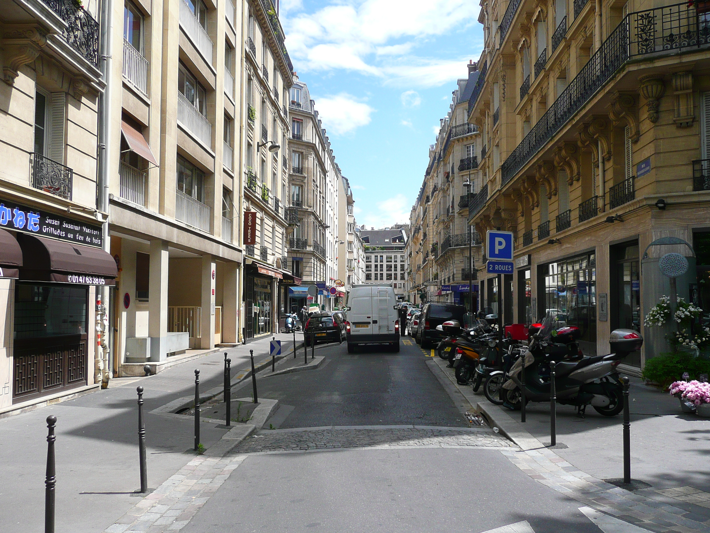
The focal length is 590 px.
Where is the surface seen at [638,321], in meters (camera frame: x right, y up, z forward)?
(7.06, -1.37, 14.38)

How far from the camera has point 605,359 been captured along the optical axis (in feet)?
29.8

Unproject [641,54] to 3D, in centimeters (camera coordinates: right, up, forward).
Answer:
(666, 491, 1343)

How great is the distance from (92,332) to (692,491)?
11.3 m

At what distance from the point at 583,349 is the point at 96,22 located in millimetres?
16168

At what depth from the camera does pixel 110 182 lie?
1335cm

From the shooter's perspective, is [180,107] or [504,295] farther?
[504,295]

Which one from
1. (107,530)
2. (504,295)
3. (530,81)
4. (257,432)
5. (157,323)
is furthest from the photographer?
(504,295)

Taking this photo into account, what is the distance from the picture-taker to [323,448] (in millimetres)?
7775

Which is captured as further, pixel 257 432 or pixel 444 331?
pixel 444 331

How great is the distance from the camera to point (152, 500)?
18.6 feet

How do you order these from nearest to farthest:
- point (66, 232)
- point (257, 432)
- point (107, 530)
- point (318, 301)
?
1. point (107, 530)
2. point (257, 432)
3. point (66, 232)
4. point (318, 301)

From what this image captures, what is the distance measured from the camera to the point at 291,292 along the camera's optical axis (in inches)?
1771

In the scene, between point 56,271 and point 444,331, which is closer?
point 56,271

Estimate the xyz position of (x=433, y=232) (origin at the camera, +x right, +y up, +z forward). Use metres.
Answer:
(9.99, 4.29, 74.52)

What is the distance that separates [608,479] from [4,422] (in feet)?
28.3

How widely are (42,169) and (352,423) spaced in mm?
7094

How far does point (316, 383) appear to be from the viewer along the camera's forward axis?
558 inches

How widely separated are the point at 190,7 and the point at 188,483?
1798cm

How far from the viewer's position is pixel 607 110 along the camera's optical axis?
15.5 meters

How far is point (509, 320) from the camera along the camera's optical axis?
29618 mm

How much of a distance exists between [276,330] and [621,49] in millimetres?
26918

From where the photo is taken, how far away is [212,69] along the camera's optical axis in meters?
21.7
